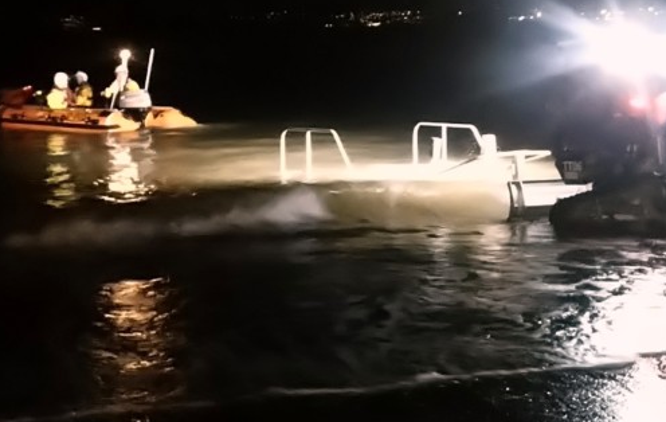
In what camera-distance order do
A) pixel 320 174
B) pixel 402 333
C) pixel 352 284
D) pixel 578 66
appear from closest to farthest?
pixel 402 333, pixel 352 284, pixel 578 66, pixel 320 174

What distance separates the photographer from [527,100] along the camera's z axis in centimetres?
4186

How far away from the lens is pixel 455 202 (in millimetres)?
15229

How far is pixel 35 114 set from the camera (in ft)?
96.8

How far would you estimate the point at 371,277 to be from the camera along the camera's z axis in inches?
436

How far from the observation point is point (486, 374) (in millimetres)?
7957

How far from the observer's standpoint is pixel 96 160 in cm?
2197

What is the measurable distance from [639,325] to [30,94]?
24.5 m

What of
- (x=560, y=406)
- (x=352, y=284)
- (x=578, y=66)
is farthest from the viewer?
(x=578, y=66)

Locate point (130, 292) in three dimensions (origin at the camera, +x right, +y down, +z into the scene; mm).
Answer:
(-1606, 644, 10920)

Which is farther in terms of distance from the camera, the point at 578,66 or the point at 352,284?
the point at 578,66

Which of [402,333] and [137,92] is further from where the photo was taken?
[137,92]

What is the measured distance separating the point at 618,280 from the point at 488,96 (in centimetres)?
3526

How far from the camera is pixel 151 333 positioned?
9.38m

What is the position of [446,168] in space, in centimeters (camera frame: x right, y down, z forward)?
(147, -55, 1712)

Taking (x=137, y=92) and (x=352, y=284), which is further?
(x=137, y=92)

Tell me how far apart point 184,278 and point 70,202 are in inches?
240

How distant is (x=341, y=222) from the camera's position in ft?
46.2

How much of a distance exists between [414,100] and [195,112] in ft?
24.7

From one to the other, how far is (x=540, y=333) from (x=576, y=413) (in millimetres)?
1872

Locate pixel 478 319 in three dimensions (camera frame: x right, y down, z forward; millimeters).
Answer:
(1036, 770, 9393)

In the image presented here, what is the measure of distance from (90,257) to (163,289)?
2.01 metres

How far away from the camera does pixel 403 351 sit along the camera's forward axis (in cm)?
863
